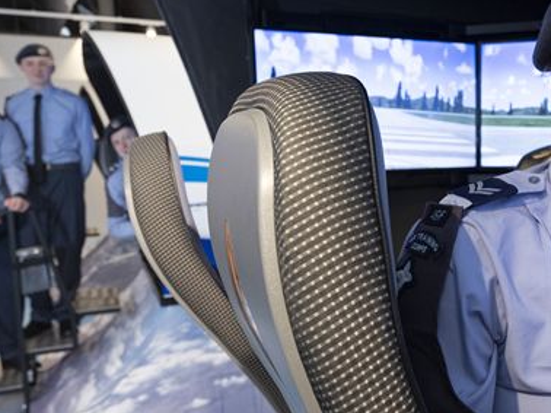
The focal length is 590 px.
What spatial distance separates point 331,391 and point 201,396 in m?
2.93

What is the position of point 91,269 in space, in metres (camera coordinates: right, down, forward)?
(-1.53, 0.54, 5.33)

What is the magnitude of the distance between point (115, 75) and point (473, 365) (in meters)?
3.20

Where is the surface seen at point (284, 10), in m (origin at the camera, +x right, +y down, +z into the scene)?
(0.05, -0.82, 2.53)

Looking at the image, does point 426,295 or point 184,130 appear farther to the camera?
point 184,130

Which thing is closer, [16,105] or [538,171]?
[538,171]

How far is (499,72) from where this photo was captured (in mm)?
2765

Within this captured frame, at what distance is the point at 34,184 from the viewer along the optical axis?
415 cm

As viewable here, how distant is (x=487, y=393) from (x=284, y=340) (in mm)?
362

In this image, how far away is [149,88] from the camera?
352 centimetres

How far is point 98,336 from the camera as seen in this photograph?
3734mm

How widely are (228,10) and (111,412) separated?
2.06 meters

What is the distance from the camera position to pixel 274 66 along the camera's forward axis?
2.49m

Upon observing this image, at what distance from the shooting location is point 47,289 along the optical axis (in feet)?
13.2

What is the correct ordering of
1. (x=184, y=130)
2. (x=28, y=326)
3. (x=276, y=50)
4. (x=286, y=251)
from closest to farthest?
(x=286, y=251) → (x=276, y=50) → (x=184, y=130) → (x=28, y=326)

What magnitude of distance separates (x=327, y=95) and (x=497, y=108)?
2.58m

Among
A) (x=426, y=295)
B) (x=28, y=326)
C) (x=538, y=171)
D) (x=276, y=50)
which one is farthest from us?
(x=28, y=326)

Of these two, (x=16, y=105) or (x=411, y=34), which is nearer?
(x=411, y=34)

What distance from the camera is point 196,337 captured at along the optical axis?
11.1 feet

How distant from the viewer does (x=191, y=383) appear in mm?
3251

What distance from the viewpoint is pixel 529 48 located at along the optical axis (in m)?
2.66

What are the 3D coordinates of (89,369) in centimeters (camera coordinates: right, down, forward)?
(-102, 92, 351)

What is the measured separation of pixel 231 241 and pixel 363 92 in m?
0.18
